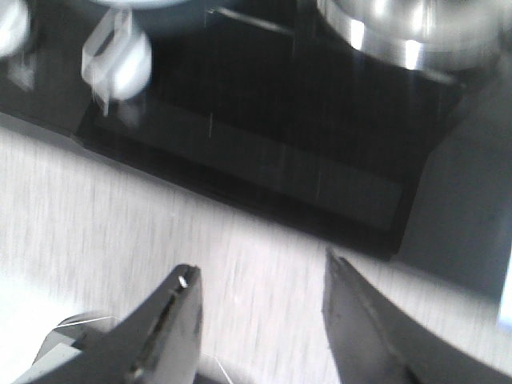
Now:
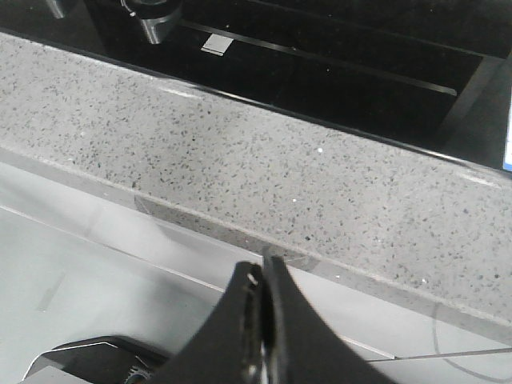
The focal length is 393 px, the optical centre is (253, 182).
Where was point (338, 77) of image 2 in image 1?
[330, 172]
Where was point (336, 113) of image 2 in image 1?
[326, 217]
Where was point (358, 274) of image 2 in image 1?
out of view
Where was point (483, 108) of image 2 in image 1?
[484, 215]
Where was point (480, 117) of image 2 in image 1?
[480, 226]
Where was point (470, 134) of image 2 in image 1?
[467, 248]
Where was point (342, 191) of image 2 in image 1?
hidden
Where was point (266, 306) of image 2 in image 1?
on the gripper
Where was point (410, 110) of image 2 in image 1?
[406, 216]
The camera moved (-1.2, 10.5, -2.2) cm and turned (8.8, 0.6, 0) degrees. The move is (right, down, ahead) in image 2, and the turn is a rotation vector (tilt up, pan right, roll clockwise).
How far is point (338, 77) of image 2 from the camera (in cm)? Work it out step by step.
In image 1: (330, 172)
Lens distortion: small
Corrected for the turn = (330, 172) rotated by (-8.8, -0.6, 0) degrees = (326, 233)
Shift in y = 233 − 77 = 156 px
Pixels from centre = 233 − 182 = 51 px
Depth = (focal length × move down − pixels from centre × move ahead) ÷ shift = (393 × 10.5 − 51 × (-2.2)) ÷ 156 = (4126.5 − (-112.2)) ÷ 156 = 4238.7 ÷ 156 = 27.2 cm
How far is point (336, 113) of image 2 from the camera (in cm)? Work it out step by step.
In image 1: (326, 217)
Lens distortion: small
Corrected for the turn = (326, 217) rotated by (-8.8, -0.6, 0) degrees = (324, 279)
Shift in y = 279 − 113 = 166 px
Pixels from centre = 279 − 182 = 97 px
Depth = (focal length × move down − pixels from centre × move ahead) ÷ shift = (393 × 10.5 − 97 × (-2.2)) ÷ 166 = (4126.5 − (-213.4)) ÷ 166 = 4339.9 ÷ 166 = 26.1 cm
